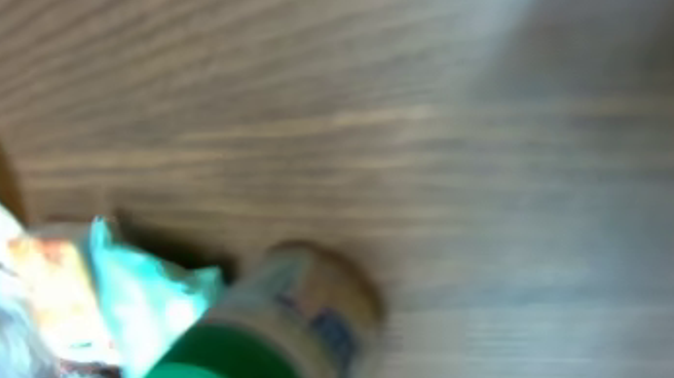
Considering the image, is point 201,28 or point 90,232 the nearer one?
point 201,28

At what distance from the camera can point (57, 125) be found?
308 millimetres

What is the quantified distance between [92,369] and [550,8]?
0.315 meters

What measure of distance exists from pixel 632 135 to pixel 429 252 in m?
0.085

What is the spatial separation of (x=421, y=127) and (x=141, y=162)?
13.9cm

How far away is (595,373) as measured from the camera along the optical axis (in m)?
0.235

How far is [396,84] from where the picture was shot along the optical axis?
0.734 feet

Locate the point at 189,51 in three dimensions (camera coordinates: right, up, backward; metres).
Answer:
(-0.059, 0.055, -0.256)

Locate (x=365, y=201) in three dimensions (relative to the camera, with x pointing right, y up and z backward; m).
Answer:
(0.011, -0.005, -0.249)

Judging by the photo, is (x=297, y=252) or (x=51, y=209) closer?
(x=297, y=252)

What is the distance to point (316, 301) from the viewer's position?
243 mm

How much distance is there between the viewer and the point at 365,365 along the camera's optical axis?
0.259m

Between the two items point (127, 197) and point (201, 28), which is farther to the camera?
point (127, 197)

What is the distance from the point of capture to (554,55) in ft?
0.646

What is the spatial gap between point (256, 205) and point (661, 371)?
171 mm

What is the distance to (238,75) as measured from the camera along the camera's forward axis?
0.250m

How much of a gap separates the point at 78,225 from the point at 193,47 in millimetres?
126

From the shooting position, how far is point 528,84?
0.669 ft

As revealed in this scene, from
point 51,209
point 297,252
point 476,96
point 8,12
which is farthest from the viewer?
point 51,209

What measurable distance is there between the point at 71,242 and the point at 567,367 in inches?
9.16

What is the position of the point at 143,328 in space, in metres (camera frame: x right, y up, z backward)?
(-0.094, -0.068, -0.301)

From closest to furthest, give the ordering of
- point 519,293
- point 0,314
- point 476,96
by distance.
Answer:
point 476,96, point 519,293, point 0,314

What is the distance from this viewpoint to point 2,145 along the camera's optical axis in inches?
13.08
